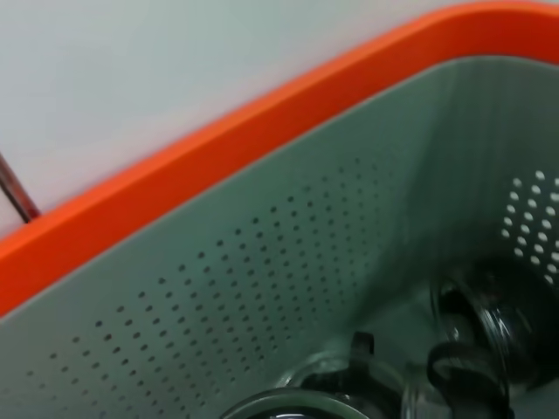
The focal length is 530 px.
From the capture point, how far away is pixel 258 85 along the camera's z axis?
221mm

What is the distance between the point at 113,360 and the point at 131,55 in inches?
5.21

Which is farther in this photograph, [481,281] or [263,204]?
[481,281]

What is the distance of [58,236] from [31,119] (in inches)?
1.62

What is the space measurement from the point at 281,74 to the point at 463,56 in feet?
0.307

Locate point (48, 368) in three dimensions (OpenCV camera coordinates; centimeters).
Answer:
(-9.1, 6.3, 21.7)

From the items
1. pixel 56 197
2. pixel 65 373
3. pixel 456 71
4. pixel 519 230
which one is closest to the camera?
pixel 56 197

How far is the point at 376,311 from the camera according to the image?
13.74 inches

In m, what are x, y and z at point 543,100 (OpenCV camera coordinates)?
(0.126, -0.052, 0.251)

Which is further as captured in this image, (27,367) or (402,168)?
(402,168)

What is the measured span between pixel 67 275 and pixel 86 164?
42mm

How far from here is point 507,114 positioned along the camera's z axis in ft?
0.869

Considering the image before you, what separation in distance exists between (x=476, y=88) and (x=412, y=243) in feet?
0.340

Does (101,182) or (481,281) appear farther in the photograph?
(481,281)

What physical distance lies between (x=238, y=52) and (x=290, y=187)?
6.6 centimetres

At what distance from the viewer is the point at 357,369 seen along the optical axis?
10.85 inches

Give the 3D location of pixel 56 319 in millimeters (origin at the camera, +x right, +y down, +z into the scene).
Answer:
(-84, 41, 206)

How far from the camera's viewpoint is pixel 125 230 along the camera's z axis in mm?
204

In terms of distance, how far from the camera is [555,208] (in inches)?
11.04

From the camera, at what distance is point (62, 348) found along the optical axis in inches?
8.51

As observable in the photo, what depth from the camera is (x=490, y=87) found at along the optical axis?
260mm

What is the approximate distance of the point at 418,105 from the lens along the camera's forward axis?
264 mm

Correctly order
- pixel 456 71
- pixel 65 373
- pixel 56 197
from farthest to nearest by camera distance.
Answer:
pixel 456 71 > pixel 65 373 > pixel 56 197
